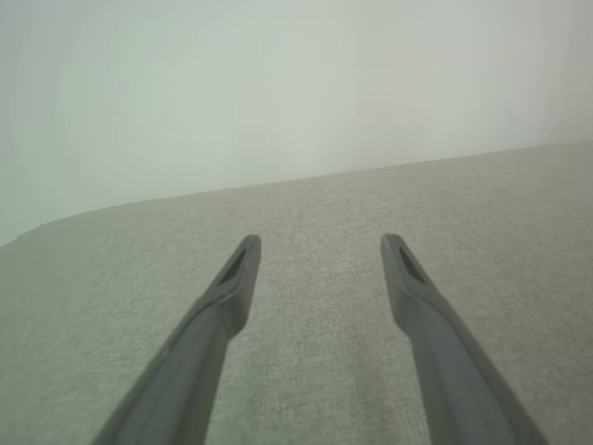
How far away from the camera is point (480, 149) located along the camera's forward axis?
54.1 centimetres

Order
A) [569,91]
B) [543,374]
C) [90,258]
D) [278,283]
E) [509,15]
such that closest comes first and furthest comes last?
[543,374]
[278,283]
[90,258]
[509,15]
[569,91]

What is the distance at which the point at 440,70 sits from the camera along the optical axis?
0.472 metres

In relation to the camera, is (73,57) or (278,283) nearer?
(278,283)

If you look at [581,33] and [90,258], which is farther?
[581,33]

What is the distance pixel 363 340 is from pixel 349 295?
0.034m

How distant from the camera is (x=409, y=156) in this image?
0.543 meters

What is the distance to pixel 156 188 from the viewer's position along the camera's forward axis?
549 millimetres

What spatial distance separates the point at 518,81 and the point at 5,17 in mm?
782

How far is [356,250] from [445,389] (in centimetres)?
16.6

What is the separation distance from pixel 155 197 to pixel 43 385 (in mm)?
425

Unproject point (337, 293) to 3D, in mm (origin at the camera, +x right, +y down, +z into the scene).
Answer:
(27, 46, 192)

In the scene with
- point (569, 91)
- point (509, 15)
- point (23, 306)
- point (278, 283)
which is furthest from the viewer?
point (569, 91)

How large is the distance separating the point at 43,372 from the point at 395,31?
1.801 feet

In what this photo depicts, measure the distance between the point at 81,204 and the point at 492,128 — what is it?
0.757 metres

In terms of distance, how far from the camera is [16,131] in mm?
490

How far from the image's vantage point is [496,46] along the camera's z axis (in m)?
0.457

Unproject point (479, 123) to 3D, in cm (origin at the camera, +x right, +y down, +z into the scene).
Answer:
(32.7, -17.8, 51.8)

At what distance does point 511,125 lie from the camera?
20.52 inches

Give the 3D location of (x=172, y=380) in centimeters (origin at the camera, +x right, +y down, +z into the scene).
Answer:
(-2.4, 3.0, 5.7)

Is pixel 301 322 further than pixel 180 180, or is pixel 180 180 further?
pixel 180 180

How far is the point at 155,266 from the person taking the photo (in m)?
0.250

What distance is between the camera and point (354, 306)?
181 millimetres
